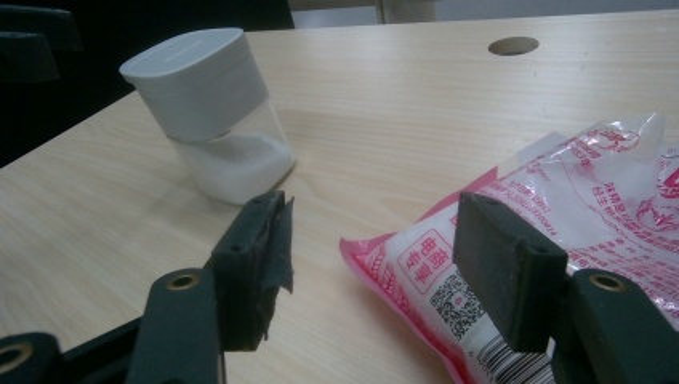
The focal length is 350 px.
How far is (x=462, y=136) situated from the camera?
282 mm

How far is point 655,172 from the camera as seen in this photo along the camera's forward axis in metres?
0.156

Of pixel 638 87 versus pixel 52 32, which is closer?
pixel 52 32

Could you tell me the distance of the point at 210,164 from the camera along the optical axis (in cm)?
25.7

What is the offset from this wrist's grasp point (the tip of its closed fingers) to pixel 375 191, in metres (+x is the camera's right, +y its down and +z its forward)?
(0.018, -0.007, 0.147)

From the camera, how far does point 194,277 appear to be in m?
0.068

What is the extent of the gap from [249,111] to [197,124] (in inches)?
1.45

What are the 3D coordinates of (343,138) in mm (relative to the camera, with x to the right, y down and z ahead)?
(4, -49, 321)

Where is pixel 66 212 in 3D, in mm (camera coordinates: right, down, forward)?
(-273, 20, 346)

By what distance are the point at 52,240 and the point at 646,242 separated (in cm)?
42.1

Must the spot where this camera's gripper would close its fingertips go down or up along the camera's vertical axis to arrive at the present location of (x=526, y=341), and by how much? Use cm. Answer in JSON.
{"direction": "down", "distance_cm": 2.5}

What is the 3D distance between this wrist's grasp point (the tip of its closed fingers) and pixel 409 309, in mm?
77

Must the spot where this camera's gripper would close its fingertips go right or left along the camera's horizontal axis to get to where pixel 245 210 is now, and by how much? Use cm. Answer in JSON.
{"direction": "left", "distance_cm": 3.3}

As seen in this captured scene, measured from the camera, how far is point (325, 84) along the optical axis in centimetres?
41.7

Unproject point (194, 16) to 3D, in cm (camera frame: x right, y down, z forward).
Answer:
(-47.0, -57.2, 112.7)

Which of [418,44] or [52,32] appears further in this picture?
[418,44]

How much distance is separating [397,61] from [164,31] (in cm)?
93.7

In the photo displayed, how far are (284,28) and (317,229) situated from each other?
4.386ft

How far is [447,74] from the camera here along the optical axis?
363 millimetres

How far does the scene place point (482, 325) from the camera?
0.413 feet

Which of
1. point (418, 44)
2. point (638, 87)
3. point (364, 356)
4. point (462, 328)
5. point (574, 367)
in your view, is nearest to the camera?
point (574, 367)

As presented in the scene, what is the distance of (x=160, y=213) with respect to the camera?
30.5 cm

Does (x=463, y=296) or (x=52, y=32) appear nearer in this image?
(x=463, y=296)

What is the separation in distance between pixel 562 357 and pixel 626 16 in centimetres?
45.0

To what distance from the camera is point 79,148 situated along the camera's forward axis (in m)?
0.457

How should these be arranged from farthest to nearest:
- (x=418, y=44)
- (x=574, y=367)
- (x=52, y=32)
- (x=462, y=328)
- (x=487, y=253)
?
1. (x=418, y=44)
2. (x=52, y=32)
3. (x=462, y=328)
4. (x=487, y=253)
5. (x=574, y=367)

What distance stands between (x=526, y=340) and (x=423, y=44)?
43.1cm
